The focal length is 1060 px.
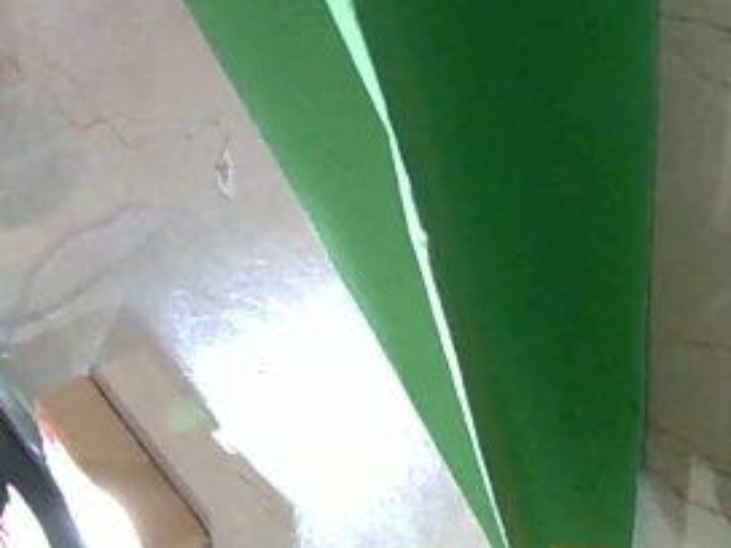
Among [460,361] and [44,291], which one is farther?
[44,291]

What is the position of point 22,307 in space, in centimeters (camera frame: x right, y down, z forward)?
(-9.5, 0.9, 30.7)

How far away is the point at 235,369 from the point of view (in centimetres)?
18.6

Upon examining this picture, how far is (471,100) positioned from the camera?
0.259ft

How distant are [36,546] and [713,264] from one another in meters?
0.36

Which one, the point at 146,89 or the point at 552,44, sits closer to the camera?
the point at 552,44

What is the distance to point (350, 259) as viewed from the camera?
0.12m

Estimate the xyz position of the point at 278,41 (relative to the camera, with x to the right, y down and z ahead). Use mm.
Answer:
(-9, -23, 107)

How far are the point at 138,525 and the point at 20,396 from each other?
5.52 inches

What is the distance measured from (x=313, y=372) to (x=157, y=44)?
0.177 feet

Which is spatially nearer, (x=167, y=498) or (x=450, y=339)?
(x=450, y=339)

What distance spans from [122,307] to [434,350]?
125mm

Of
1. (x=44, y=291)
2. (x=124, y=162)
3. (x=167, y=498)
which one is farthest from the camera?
(x=44, y=291)

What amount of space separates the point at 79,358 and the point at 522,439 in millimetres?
201

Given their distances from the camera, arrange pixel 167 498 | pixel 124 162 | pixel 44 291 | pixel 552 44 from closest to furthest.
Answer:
pixel 552 44 < pixel 124 162 < pixel 167 498 < pixel 44 291

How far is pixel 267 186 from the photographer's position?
0.15m

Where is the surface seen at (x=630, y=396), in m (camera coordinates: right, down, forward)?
(0.023, 0.011, 0.091)

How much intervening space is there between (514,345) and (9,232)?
0.736 ft

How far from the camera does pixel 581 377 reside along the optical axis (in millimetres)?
89

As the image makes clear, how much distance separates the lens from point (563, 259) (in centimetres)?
8.4

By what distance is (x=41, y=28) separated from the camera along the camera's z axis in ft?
0.66

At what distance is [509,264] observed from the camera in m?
0.09

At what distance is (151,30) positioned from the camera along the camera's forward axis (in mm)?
160
